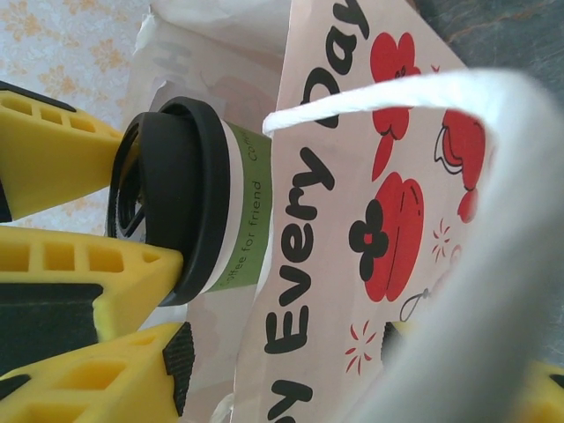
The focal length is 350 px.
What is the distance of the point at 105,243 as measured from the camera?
0.347ft

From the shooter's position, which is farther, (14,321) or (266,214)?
(266,214)

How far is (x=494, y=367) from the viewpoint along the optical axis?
69mm

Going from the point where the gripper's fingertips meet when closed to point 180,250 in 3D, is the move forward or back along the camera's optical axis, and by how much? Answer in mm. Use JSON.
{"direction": "forward", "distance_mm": 29}

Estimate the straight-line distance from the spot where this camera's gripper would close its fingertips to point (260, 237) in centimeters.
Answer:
5.0

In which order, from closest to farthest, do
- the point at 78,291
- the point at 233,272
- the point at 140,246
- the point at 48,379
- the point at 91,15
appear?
the point at 48,379, the point at 78,291, the point at 140,246, the point at 233,272, the point at 91,15

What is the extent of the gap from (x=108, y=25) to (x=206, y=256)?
64.6 cm

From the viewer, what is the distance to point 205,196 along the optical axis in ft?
0.391

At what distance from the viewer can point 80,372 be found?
69 mm

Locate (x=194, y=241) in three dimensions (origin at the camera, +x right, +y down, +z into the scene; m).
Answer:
(-0.032, 0.011, 0.122)

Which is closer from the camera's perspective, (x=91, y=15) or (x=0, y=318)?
(x=0, y=318)

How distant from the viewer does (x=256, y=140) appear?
143 mm

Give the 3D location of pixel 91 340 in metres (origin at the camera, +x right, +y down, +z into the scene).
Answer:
(-0.055, 0.037, 0.097)

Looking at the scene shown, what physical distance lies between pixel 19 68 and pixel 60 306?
64.1 cm

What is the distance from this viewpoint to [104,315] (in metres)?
0.093

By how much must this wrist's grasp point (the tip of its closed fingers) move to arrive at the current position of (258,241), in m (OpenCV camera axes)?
(-0.011, -0.022, 0.043)

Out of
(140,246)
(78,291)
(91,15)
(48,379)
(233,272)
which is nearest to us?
(48,379)

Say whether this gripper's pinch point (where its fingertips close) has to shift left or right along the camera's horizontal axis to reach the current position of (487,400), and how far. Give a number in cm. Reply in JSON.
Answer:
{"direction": "right", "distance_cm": 3.3}

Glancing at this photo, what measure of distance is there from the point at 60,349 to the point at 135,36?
0.678 meters

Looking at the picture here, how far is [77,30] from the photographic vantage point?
572 mm

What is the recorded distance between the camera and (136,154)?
0.470ft

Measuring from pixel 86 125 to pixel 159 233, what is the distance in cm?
7.9

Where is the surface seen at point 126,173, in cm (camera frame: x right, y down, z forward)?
(-6.9, -1.5, 14.9)

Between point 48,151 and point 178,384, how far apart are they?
0.392ft

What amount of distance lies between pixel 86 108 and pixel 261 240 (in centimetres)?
63.3

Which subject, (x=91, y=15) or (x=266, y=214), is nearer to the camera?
(x=266, y=214)

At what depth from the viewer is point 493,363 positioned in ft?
0.228
